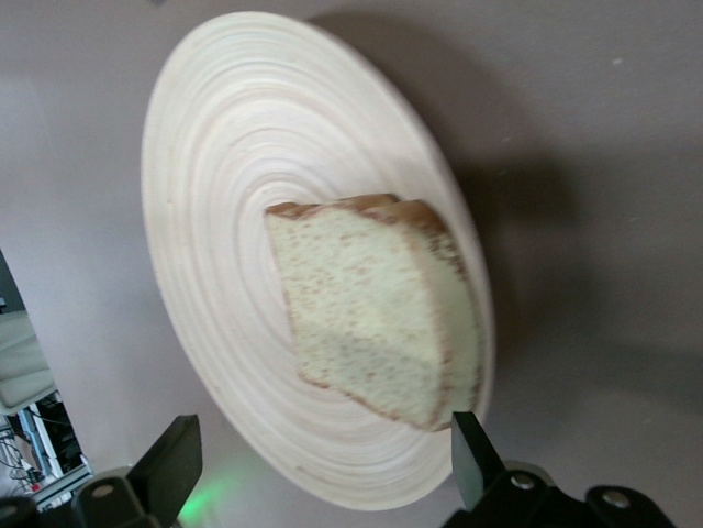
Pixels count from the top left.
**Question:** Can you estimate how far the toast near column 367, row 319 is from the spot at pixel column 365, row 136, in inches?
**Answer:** They're about 3.3 in apart.

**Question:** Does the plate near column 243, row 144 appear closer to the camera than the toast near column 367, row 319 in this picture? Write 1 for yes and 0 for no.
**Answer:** 0

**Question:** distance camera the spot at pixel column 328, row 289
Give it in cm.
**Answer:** It's about 22.3 cm away.

